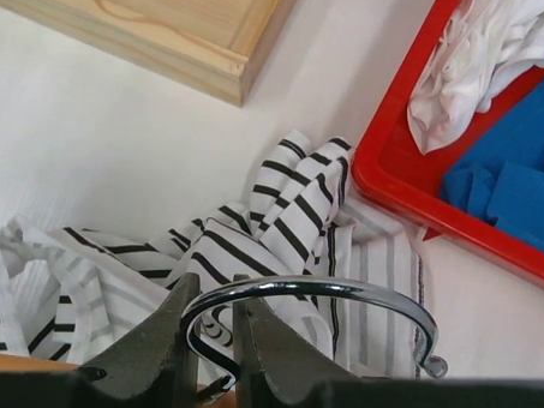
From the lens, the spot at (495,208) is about thirty-three centimetres away.
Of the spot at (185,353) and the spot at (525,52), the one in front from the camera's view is the spot at (185,353).
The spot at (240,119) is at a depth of thirty-eight centimetres.
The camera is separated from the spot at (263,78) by thirty-eight centimetres.
